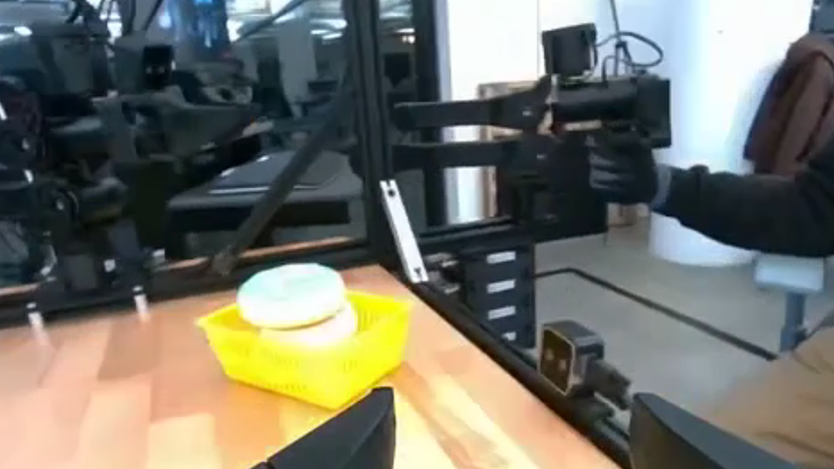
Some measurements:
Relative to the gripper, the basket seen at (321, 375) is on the left.
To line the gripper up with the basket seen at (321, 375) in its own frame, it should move 4.4 inches left and 5.3 inches down.
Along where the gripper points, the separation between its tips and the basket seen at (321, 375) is 11.7 inches.
